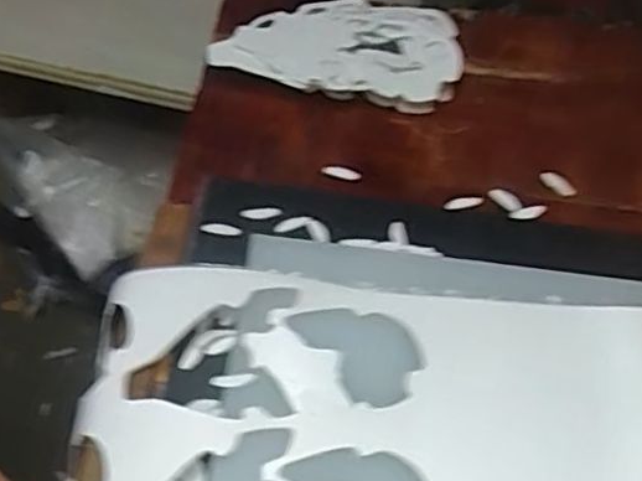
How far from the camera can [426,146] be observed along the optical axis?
0.767 meters

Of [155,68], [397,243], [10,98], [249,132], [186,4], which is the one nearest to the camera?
[397,243]

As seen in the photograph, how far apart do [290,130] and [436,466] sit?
0.369 metres

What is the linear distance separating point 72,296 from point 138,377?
1018 mm

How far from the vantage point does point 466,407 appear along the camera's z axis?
0.564m

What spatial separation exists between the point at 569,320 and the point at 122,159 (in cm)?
90.4

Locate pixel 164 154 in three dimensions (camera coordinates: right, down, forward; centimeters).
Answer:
(-27.7, -15.1, 127.6)

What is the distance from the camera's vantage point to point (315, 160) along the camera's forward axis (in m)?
0.732

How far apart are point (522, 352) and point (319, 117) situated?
32.4cm

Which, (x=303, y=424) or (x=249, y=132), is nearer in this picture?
(x=303, y=424)

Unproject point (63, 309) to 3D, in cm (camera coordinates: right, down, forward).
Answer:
(-55.2, 14.6, 154.5)

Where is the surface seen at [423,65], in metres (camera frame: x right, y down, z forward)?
(0.104, -0.182, 0.774)

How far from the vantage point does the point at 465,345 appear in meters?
0.594

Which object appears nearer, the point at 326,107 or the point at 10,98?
the point at 326,107

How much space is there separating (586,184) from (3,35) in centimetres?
76.5

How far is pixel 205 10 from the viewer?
1.061 meters

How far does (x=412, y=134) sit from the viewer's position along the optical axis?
30.48 inches

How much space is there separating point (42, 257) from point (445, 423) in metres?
1.088

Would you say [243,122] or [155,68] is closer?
[243,122]

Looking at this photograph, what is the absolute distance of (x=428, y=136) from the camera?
77.2cm

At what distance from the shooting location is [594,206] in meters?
0.733

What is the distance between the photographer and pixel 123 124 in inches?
49.27

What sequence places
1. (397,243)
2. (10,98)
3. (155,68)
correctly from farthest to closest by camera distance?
(10,98) > (155,68) > (397,243)
